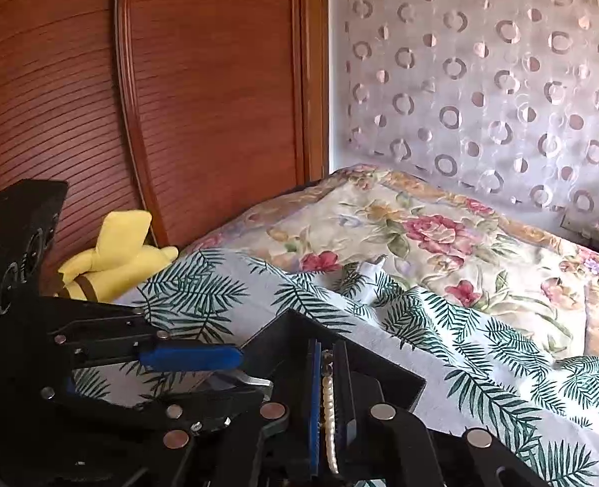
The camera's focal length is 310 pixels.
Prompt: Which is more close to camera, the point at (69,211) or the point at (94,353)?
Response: The point at (94,353), by the look of it.

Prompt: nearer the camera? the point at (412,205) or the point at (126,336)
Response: The nearer one is the point at (126,336).

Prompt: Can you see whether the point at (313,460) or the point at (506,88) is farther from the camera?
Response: The more distant is the point at (506,88).

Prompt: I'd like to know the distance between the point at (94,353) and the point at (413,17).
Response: 2.133 m or so.

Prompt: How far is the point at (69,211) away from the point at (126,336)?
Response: Approximately 0.787 m.

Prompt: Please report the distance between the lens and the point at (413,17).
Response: Somewhere near 1.447 m.

